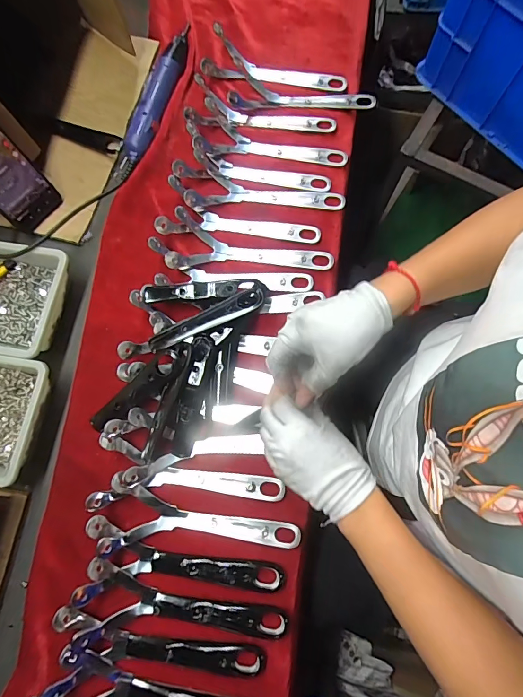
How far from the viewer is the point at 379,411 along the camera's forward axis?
473 millimetres

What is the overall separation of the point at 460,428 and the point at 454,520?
0.067m

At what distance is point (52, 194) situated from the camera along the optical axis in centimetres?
53.9

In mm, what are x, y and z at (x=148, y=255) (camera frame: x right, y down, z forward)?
(-158, -130, 522)

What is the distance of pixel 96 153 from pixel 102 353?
314 millimetres

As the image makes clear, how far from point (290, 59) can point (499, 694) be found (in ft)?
2.622

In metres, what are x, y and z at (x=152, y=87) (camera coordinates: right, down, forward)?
(-0.163, -0.389, 0.555)

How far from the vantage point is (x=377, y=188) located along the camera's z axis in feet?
3.907

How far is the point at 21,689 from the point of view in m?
0.394

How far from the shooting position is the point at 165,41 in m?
0.611

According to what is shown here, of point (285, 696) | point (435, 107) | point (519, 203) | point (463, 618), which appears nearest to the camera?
point (463, 618)

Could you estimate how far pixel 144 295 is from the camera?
47.7cm

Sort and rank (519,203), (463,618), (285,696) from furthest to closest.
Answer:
1. (285,696)
2. (519,203)
3. (463,618)

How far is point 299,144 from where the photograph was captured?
0.565 meters

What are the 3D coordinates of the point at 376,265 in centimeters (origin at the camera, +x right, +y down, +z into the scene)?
(19.8, -14.4, 64.4)

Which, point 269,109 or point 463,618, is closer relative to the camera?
point 463,618

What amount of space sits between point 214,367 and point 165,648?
1.026 ft

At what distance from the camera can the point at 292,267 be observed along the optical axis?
512 mm

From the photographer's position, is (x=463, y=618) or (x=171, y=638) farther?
(x=171, y=638)

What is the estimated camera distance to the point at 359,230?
1.275 meters

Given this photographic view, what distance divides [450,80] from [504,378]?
2.247 feet

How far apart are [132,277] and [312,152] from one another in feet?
1.053

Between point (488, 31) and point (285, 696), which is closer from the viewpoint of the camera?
point (285, 696)
